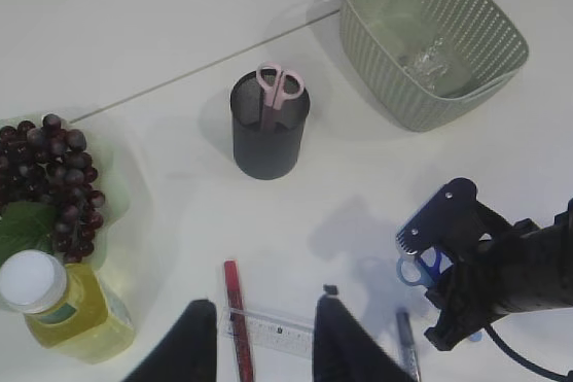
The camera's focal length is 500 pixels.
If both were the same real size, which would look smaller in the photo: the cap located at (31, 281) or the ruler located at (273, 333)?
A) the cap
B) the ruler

B

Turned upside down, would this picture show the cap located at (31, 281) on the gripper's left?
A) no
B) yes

A

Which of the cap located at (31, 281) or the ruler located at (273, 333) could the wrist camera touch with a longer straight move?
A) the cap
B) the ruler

B

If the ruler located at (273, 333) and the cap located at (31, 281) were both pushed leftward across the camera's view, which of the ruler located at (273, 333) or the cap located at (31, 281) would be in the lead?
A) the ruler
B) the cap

B

